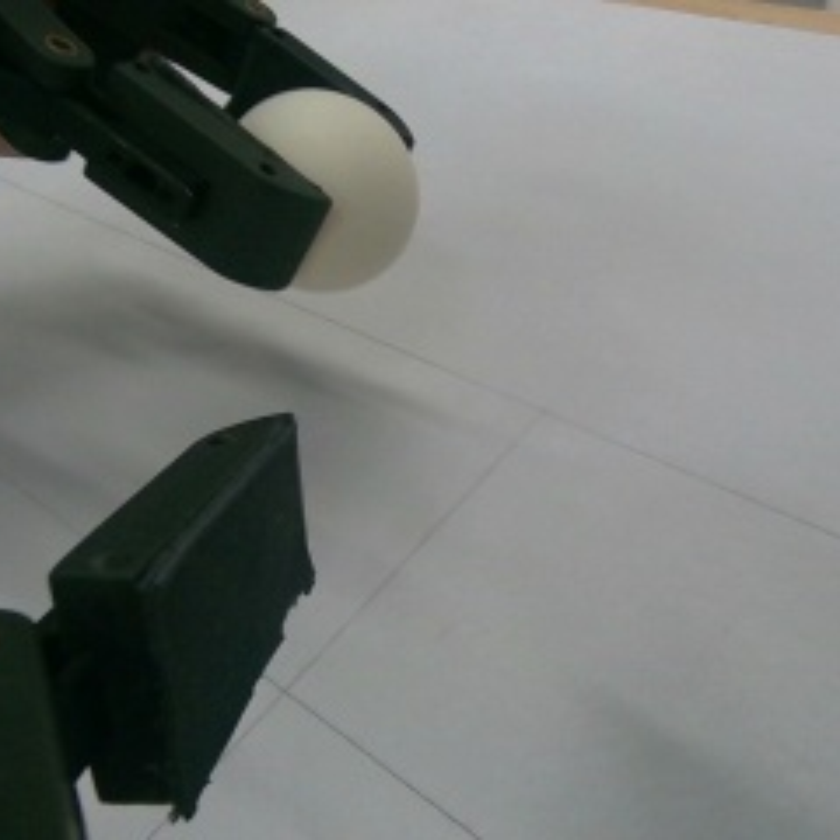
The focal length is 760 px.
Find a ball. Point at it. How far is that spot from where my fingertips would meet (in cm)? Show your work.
Where the fingertips would meet: pixel (590, 463), depth: about 11.2 cm
Ball: pixel (341, 166), depth: about 14.8 cm
Ahead = object depth - fingertip depth = 14.8 - 11.2 = 3.6 cm
Right of the fingertips: about -4.6 cm
Down from the fingertips: about -5.6 cm
Total distance = sqrt(ahead^2 + right^2 + down^2) = sqrt(3.6^2 + (-4.6)^2 + (-5.6)^2) = 8.1 cm
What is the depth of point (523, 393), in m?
0.207
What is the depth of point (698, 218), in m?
0.265
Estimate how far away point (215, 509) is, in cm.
7.3
